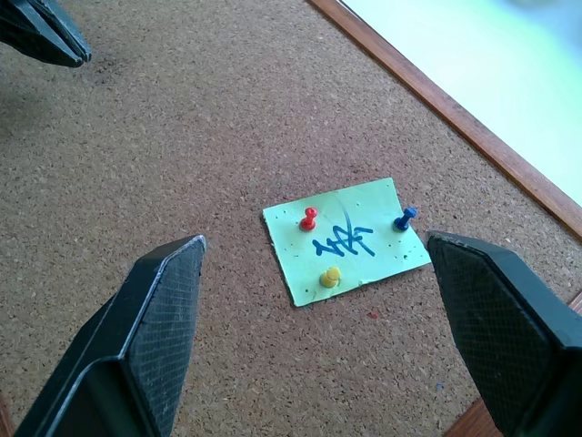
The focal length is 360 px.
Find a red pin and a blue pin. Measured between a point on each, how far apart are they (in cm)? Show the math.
Red pin: at (308, 219), depth ~ 18.3 cm
Blue pin: at (405, 219), depth ~ 18.5 cm
Gap across the image ~ 5.0 cm
Depth gap = 18.5 - 18.3 = 0.2 cm
Straight-line distance = sqrt(gap across the image**2 + depth gap**2) = sqrt(5.0**2 + 0.2**2) = 5.0 cm
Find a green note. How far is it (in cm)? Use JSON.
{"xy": [347, 238], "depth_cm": 18.4}
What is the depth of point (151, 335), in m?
0.066
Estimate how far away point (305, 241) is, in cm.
18.2
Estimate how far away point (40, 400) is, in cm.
5.3
